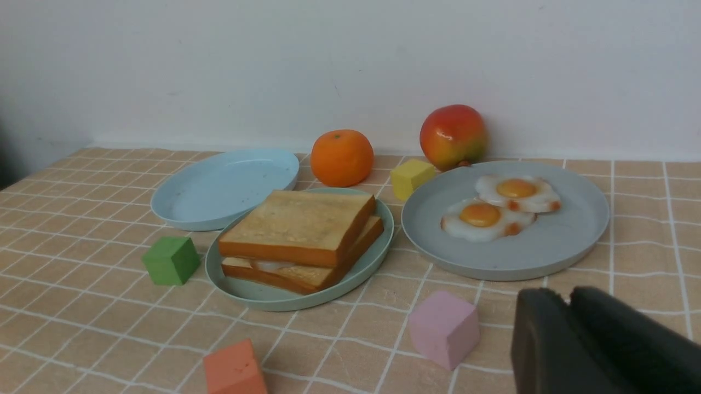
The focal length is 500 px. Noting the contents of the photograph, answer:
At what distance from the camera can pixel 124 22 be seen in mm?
740

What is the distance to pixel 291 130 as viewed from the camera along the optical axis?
2.367 feet

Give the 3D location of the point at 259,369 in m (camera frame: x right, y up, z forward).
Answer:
(-0.070, -0.113, 0.344)

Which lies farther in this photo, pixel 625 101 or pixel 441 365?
pixel 625 101

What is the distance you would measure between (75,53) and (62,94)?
11.3 cm

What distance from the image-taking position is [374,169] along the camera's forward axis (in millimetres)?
626

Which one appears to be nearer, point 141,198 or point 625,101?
point 625,101

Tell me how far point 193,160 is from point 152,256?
1.003ft

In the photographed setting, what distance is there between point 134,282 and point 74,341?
8.2 centimetres

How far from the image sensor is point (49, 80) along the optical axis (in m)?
0.888

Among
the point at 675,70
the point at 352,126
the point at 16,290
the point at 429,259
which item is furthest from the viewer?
the point at 352,126

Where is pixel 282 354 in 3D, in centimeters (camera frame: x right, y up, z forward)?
(-6.1, -11.6, 39.0)

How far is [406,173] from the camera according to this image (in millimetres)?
531

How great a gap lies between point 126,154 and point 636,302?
0.770 m

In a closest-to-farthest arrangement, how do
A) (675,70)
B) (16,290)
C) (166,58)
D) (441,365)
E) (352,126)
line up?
(441,365) → (675,70) → (16,290) → (352,126) → (166,58)

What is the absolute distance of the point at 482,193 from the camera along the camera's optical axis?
1.658 ft

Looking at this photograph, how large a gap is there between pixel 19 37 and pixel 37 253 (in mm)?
478

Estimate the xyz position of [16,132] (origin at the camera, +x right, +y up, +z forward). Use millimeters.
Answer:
(-708, 152, 1024)

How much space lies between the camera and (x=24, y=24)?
0.834 m

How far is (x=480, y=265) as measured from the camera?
1.414ft

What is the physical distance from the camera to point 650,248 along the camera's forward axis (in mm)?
415

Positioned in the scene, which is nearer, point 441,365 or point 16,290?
point 441,365

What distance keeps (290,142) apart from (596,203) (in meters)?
0.431
